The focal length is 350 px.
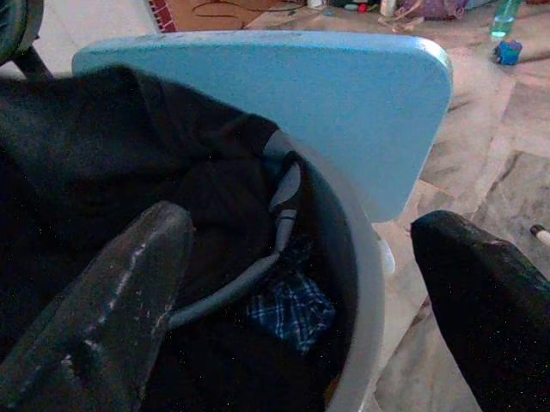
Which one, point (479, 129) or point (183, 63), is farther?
point (479, 129)

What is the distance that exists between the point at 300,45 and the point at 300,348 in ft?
0.76

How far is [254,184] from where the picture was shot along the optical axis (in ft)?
0.84

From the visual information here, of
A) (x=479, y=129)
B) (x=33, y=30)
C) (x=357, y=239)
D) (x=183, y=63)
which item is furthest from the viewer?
(x=479, y=129)

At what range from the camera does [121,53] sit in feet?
1.13

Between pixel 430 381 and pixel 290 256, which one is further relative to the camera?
pixel 430 381

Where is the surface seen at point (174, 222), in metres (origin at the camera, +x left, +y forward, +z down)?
(0.026, 0.088, 0.005)

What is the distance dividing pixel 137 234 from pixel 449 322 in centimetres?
7.7

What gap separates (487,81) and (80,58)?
123.3 cm

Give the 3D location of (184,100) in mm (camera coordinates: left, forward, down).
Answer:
(68, 256, -77)

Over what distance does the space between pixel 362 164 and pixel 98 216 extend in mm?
227

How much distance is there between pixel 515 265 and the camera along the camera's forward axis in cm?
6.9

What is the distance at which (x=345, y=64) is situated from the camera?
278 mm

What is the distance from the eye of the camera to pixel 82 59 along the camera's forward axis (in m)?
0.36

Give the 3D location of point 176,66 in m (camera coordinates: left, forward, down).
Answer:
(0.095, 0.331, -0.132)

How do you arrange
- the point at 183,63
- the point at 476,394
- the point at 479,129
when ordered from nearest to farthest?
1. the point at 476,394
2. the point at 183,63
3. the point at 479,129

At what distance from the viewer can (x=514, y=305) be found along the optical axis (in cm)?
6.3

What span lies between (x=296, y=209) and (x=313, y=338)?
88mm

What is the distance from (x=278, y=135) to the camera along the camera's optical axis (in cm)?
28.3

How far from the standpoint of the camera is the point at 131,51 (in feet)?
1.11

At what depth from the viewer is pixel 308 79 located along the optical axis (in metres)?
0.29

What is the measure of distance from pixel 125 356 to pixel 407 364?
0.76 meters

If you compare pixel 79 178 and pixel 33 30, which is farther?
pixel 33 30
